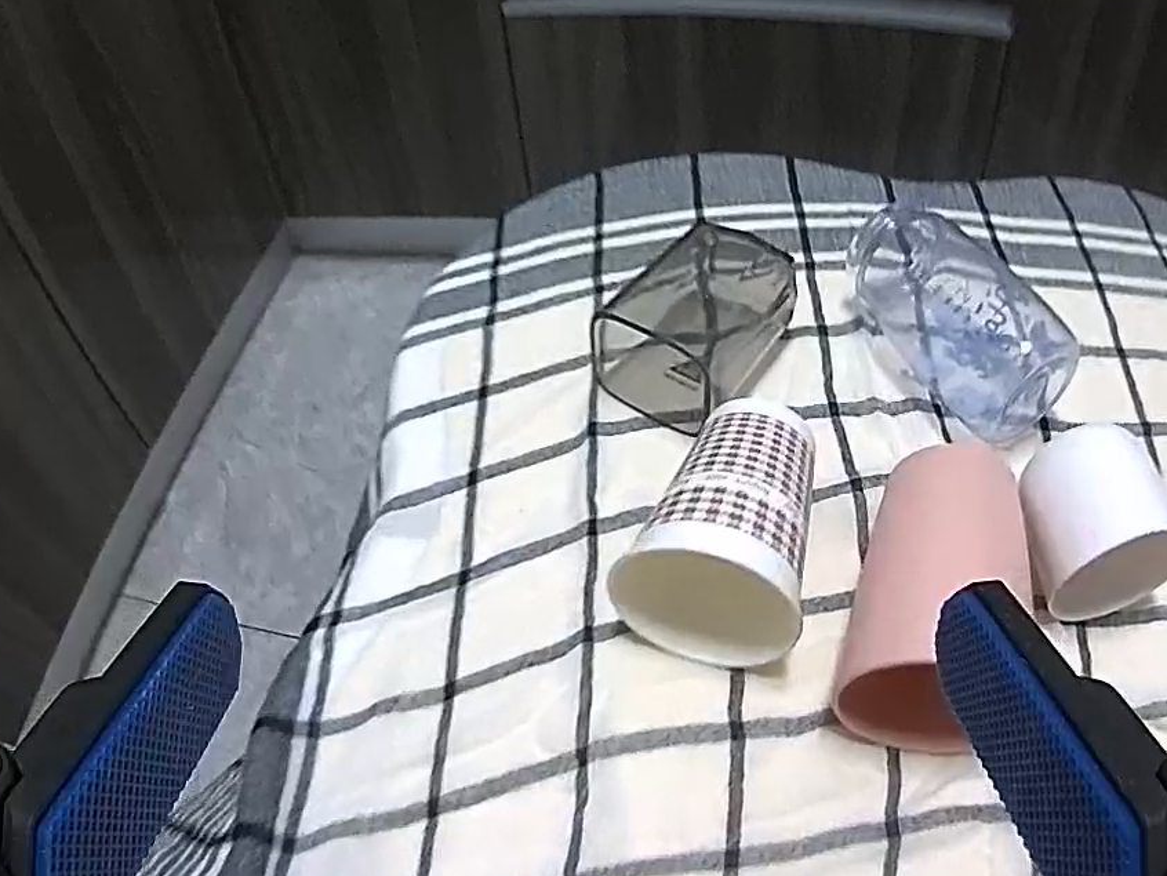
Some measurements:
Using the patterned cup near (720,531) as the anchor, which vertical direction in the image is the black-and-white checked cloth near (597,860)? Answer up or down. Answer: Down
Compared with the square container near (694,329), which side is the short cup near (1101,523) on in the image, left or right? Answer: Right
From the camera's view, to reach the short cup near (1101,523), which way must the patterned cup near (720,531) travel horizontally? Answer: Right
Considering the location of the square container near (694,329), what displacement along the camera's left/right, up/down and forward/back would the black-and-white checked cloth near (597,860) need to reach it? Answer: 4 centimeters right, 20 centimeters up, 11 centimeters forward
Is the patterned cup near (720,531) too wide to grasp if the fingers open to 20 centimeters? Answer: No
